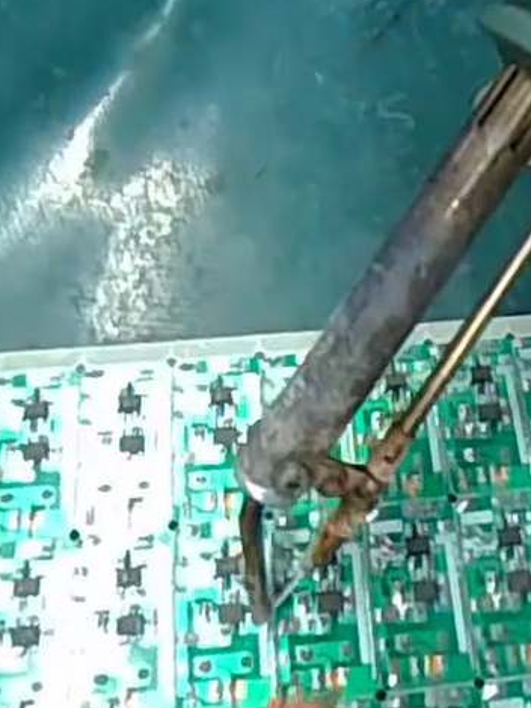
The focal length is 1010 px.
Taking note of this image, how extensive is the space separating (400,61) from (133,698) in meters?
0.170

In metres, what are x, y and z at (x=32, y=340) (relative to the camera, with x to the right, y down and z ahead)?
(-0.053, -0.004, 0.244)

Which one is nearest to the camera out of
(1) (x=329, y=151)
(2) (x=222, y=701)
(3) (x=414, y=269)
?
(3) (x=414, y=269)

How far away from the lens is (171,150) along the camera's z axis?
0.865ft

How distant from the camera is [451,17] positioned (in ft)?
0.913

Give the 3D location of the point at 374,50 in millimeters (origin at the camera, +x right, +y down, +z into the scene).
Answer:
(30, -85, 275)

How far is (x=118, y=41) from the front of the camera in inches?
10.89

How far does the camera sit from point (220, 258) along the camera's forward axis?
0.252m

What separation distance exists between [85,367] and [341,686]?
0.277 ft

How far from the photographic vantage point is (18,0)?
27.9 centimetres

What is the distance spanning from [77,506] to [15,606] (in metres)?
0.021

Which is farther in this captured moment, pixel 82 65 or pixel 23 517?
pixel 82 65

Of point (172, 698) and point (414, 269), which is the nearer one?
point (414, 269)

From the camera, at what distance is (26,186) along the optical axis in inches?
10.19

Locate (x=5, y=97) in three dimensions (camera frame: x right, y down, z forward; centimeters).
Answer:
(-6.9, -6.8, 26.9)

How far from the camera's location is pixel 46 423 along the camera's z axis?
0.741 feet

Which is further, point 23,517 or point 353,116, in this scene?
point 353,116

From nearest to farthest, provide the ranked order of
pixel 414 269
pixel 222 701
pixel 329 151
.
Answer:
pixel 414 269 < pixel 222 701 < pixel 329 151

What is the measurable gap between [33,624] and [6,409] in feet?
0.143

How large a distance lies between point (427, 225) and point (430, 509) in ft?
0.250

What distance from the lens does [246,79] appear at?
0.894ft

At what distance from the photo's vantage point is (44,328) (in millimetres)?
245
